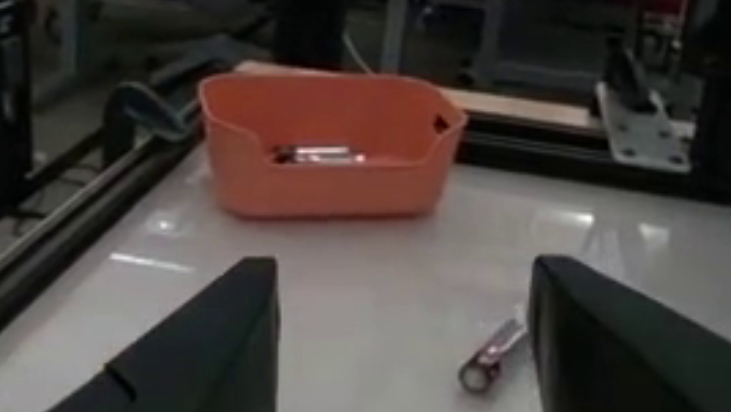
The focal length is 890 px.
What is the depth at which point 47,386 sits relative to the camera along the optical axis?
0.36 meters

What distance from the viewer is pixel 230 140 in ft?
1.59

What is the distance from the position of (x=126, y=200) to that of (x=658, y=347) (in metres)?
0.46

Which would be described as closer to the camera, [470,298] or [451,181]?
[470,298]

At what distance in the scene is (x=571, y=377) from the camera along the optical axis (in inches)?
3.69

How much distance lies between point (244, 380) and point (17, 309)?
0.35m

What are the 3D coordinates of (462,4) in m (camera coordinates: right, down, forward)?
(0.388, -0.822, 3.559)

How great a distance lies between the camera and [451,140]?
523 mm

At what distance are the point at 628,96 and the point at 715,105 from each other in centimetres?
13.0

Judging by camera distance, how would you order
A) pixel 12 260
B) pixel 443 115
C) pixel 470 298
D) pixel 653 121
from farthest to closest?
1. pixel 653 121
2. pixel 443 115
3. pixel 470 298
4. pixel 12 260

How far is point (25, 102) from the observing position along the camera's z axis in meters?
2.42

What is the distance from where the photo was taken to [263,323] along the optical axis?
88 mm

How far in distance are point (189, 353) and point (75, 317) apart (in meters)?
0.35

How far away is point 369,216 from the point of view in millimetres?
530

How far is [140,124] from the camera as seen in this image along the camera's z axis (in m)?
0.58

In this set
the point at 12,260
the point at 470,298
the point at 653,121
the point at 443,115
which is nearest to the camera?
the point at 12,260

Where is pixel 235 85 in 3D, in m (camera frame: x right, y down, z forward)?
(-0.083, -0.077, 0.558)

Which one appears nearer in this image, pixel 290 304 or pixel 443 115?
pixel 290 304

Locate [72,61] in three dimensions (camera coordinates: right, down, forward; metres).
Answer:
(-1.119, -0.552, 3.276)

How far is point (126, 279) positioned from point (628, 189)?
0.34m

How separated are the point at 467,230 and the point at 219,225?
0.481 feet

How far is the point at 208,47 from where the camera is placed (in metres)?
3.55

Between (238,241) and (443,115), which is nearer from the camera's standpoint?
(238,241)
